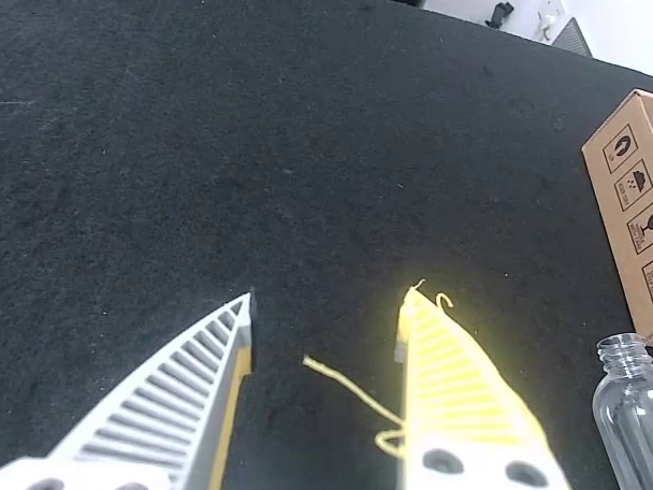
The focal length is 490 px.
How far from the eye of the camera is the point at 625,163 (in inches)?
11.32

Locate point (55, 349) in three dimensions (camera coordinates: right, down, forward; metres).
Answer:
(-0.103, 0.040, 0.184)

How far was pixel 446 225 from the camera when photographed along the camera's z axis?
10.53 inches

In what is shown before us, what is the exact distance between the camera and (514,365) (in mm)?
227

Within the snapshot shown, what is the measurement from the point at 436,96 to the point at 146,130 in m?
0.191

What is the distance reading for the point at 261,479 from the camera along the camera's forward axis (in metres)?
0.179

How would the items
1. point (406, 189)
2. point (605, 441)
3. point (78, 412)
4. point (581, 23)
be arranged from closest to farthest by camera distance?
1. point (78, 412)
2. point (605, 441)
3. point (406, 189)
4. point (581, 23)

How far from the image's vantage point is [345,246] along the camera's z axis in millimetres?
243

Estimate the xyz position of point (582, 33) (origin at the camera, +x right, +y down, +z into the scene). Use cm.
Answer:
(61.9, -51.0, 119.9)

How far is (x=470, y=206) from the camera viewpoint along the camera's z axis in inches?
11.03

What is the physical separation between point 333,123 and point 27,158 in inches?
6.40

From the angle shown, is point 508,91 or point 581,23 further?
point 581,23

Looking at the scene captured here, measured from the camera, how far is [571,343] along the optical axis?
24.3 centimetres

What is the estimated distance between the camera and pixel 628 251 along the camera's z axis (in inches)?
10.67

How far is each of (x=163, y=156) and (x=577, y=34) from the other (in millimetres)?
1299

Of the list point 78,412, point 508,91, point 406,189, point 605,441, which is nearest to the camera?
point 78,412

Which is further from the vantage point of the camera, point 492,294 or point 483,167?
point 483,167

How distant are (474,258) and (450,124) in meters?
0.105

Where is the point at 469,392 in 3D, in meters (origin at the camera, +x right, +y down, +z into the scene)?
(0.028, 0.029, 0.098)

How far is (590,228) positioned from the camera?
0.295 metres

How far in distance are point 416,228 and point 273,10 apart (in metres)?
0.201

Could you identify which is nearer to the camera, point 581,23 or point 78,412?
point 78,412

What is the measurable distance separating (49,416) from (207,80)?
198 mm
